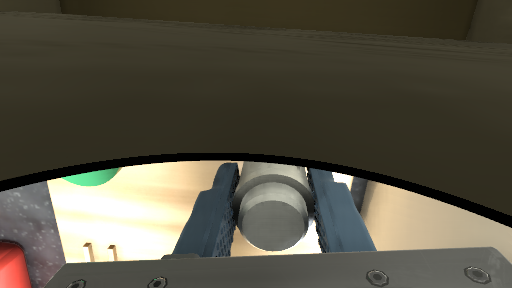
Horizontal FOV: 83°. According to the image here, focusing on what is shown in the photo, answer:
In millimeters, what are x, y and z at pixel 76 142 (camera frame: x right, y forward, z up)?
(-12, 20, 0)

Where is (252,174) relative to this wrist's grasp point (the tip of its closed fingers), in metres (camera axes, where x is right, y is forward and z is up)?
(-0.011, -0.033, 0.004)

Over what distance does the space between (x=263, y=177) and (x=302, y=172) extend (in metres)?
0.026

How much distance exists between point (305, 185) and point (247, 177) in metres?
0.026

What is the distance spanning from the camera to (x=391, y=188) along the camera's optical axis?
0.222 meters

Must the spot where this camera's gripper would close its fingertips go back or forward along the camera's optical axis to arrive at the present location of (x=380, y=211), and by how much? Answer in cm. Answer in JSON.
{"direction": "forward", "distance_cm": 7.6}

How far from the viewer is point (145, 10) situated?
3.379 ft

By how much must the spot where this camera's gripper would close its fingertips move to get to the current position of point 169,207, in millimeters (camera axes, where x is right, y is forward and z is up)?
(-94, 121, -44)

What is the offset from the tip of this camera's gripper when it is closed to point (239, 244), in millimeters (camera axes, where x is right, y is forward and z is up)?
(-26, 134, -84)

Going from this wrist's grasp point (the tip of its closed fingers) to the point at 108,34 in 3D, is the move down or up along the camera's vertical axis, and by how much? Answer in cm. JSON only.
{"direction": "up", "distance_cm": 6.6}

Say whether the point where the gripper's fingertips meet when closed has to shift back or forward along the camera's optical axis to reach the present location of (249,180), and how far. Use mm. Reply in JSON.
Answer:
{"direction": "back", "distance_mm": 36}

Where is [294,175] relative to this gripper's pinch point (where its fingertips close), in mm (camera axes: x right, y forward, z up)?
(7, -34, 4)

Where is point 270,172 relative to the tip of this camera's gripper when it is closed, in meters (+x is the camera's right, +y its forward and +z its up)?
(-0.003, -0.036, 0.005)

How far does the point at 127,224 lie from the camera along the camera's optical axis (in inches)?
11.62

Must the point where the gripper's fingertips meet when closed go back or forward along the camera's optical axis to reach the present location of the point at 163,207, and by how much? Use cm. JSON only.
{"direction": "forward", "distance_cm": 12.2}

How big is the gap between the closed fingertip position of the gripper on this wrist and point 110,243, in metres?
0.233

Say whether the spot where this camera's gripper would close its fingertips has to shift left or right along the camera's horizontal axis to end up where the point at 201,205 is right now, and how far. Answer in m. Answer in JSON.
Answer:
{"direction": "left", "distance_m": 0.033}

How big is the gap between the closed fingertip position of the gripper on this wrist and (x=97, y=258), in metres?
0.259

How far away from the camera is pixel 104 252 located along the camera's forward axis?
0.311 meters
